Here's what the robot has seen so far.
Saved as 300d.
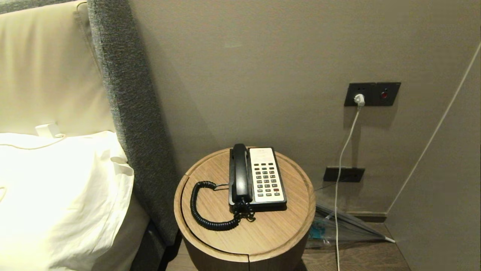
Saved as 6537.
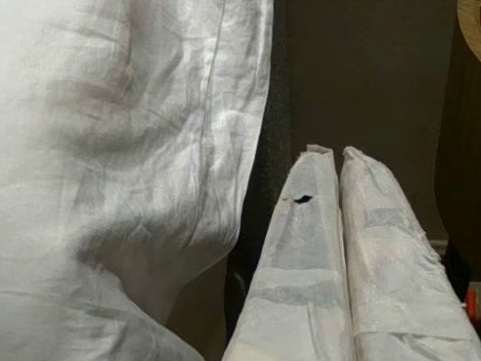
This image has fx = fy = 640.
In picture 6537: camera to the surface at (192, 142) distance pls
35.1 cm

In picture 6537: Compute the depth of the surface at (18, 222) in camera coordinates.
25.6 cm

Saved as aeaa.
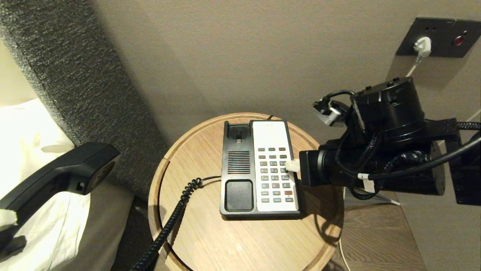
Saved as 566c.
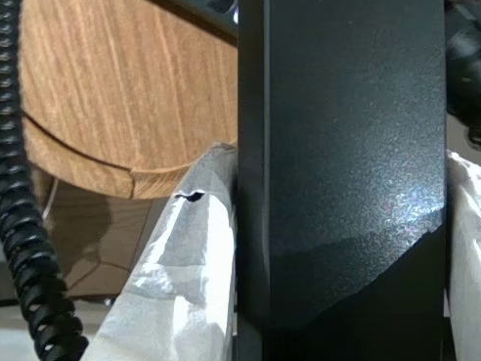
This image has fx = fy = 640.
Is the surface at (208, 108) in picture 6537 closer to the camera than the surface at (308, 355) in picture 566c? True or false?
false

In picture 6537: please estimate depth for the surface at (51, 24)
29.8 cm

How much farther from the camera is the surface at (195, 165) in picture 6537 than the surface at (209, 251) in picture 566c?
25.3 cm

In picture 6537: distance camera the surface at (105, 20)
30.7 cm

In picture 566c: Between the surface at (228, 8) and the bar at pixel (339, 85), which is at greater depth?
the surface at (228, 8)

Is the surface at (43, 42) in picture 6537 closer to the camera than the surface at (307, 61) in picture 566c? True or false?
false

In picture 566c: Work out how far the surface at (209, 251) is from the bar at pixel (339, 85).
3.3 cm

